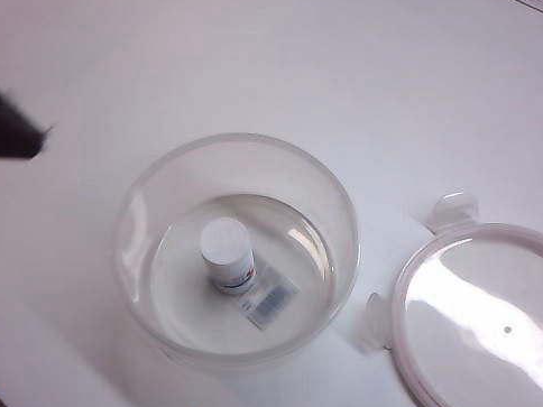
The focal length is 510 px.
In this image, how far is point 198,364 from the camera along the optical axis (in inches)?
13.60

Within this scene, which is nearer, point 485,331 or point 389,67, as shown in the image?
point 485,331

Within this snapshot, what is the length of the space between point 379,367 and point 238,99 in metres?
0.25

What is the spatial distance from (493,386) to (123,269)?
250 millimetres

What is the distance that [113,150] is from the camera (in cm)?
43.3

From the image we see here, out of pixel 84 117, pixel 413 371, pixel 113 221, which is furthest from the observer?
pixel 84 117

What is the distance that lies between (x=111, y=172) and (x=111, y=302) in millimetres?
114

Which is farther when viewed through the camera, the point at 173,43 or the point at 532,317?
the point at 173,43

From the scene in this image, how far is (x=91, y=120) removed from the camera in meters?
0.45

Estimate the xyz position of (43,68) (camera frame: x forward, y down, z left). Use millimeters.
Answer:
(481, -128, 217)

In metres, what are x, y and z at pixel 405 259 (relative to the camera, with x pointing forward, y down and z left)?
(0.378, 0.041, -0.098)

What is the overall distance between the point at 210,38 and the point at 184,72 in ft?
0.15

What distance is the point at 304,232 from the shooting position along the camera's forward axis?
1.277ft

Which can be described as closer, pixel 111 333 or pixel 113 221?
pixel 111 333

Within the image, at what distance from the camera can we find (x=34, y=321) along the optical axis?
363 millimetres

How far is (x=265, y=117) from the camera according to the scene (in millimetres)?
444

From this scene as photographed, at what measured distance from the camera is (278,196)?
406mm

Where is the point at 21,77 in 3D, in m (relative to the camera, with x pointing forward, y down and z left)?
(0.476, -0.118, 0.235)

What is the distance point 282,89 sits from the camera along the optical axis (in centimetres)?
45.8

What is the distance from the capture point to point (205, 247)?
1.030ft

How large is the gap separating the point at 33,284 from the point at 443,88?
372 mm

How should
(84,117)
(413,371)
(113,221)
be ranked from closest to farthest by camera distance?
1. (413,371)
2. (113,221)
3. (84,117)

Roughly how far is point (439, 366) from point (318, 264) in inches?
4.13
